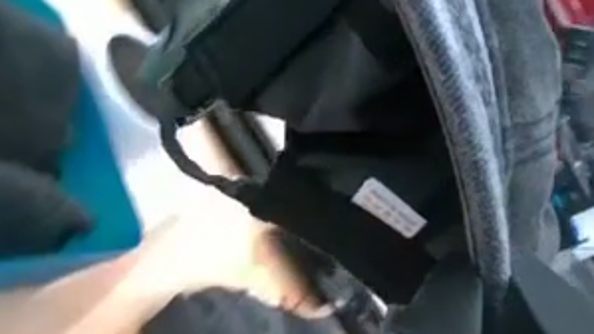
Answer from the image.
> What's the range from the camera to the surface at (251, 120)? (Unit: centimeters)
72.7 cm
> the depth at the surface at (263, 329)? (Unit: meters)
0.508 m
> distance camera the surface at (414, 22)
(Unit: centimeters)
9.4 cm
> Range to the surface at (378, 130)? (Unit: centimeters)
17.3 cm
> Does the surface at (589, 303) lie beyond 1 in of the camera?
yes
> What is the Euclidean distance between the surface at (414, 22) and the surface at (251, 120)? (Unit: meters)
0.637 m
